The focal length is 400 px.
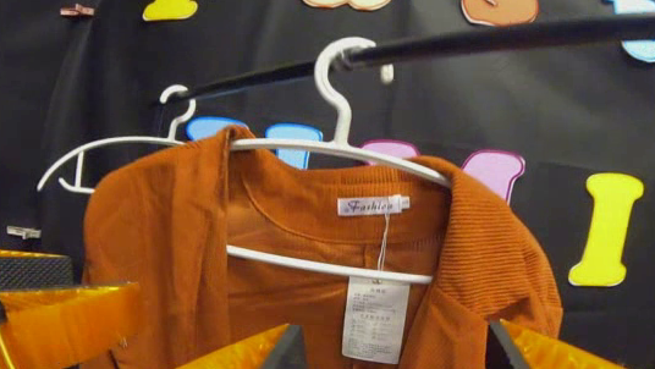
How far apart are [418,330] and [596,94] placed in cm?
79.5

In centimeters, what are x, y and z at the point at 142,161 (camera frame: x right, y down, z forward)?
(-13.8, -1.6, 26.7)

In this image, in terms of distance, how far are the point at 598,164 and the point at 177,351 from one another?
0.843 m

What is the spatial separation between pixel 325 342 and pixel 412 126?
58.5cm

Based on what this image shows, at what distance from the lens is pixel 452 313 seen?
0.243 metres

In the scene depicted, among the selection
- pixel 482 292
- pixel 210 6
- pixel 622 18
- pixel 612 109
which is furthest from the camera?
pixel 210 6

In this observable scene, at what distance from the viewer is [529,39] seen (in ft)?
0.563

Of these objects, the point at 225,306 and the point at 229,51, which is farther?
the point at 229,51

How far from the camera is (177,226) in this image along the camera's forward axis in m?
0.252

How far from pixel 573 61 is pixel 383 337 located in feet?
2.720

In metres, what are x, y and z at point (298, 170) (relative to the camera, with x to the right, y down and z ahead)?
(-0.022, -0.012, 0.297)

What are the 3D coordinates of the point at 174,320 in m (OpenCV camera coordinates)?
(-0.112, 0.110, 0.249)

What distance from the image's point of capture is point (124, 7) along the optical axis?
0.858 m

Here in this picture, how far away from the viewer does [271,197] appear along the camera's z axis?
294 mm

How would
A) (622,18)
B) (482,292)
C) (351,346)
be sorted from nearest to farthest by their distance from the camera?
(622,18), (482,292), (351,346)

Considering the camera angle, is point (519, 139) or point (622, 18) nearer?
point (622, 18)

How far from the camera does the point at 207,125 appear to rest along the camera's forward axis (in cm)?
82.5

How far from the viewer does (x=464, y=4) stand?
77.8cm

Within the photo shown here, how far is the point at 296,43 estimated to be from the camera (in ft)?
2.689

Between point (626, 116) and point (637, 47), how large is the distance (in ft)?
0.778

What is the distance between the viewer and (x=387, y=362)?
270mm

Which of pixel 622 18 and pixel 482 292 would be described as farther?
pixel 482 292

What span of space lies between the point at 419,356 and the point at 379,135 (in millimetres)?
591
